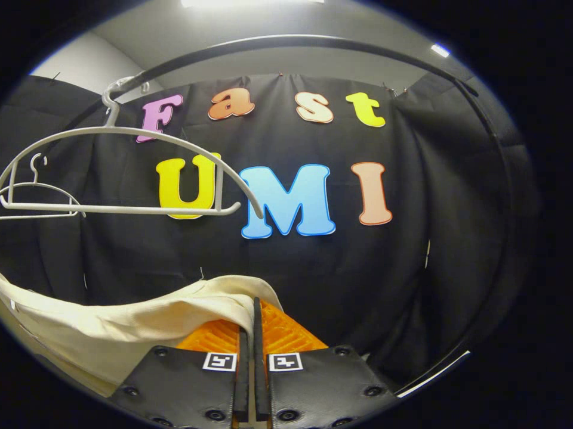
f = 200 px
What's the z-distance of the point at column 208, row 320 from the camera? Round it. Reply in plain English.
I'd estimate 4 inches.

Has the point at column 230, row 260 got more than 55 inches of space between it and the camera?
no

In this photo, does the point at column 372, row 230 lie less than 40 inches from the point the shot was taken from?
yes

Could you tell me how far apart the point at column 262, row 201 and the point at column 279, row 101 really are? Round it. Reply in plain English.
Close to 24 inches.

